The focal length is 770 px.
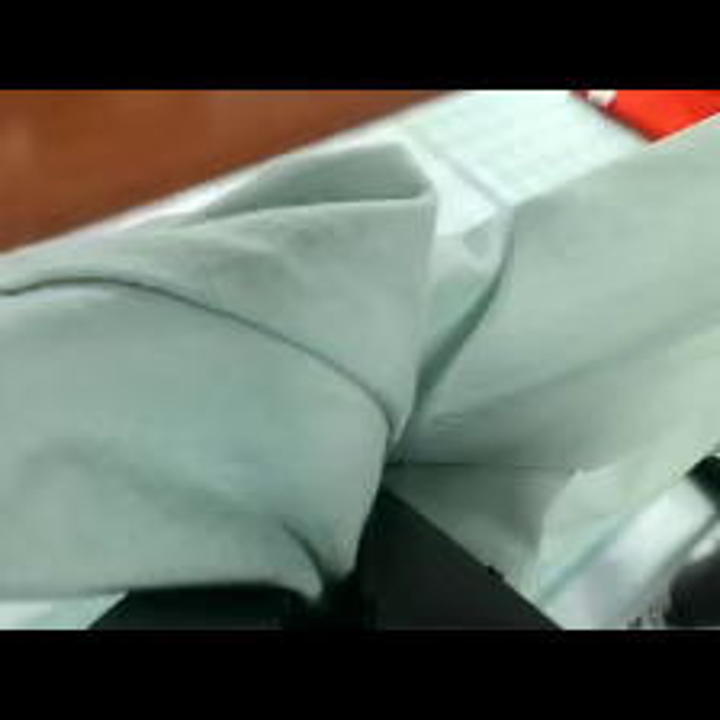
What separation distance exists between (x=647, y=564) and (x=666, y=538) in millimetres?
41

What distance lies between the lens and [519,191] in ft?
3.383

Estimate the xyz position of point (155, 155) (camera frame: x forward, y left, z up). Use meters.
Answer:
(0.889, 0.207, 0.250)

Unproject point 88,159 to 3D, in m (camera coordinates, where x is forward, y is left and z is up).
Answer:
(0.859, 0.275, 0.238)

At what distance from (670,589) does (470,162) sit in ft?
1.943

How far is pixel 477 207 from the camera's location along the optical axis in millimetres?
997

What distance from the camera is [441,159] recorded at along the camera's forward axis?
3.382ft

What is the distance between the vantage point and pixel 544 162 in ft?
3.525

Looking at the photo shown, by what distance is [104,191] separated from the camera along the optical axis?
2.755ft

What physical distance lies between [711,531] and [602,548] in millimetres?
131

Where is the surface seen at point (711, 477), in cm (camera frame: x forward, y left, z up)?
(83.0, -40.4, -11.3)

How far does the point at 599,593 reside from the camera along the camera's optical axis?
2.380 ft

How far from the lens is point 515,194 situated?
1.027m

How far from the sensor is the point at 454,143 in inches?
41.54

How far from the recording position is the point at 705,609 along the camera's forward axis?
26.92 inches
